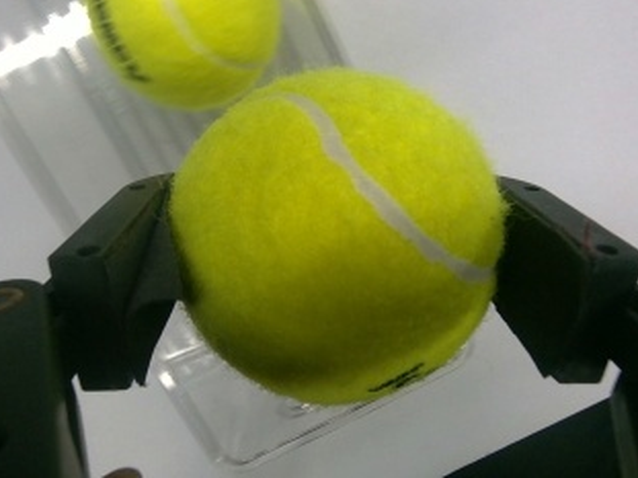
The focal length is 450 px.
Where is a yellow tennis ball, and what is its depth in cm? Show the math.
Position in the image: (187, 37)
Edge pixels: (101, 47), (273, 47)
Span in the image = 273 - 101 = 172 px
Physical span: about 5.6 cm
Distance = focal length * physical span / span in the image = 450 * 5.6 / 172 = 14.7 cm
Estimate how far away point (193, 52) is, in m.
0.14
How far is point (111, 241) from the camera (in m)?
0.07
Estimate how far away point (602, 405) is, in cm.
24.5
